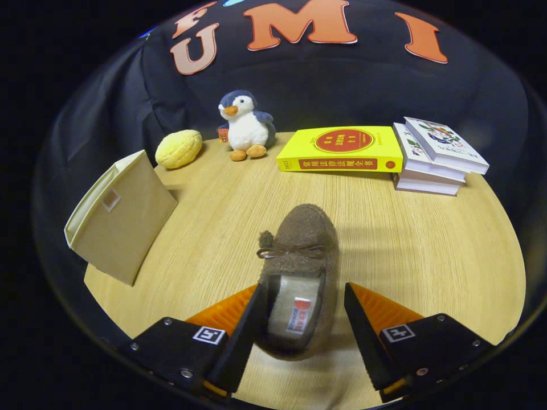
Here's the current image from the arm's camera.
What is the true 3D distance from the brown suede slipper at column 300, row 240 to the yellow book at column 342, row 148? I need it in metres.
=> 0.256 metres.
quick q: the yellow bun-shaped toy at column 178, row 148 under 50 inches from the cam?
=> Yes.
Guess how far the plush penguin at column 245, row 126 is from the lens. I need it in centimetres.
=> 45.0 centimetres.
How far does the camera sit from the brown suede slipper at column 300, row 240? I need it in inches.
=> 8.1 inches.
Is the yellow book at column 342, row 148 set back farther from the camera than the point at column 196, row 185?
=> No.
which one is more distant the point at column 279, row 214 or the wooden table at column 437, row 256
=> The point at column 279, row 214.
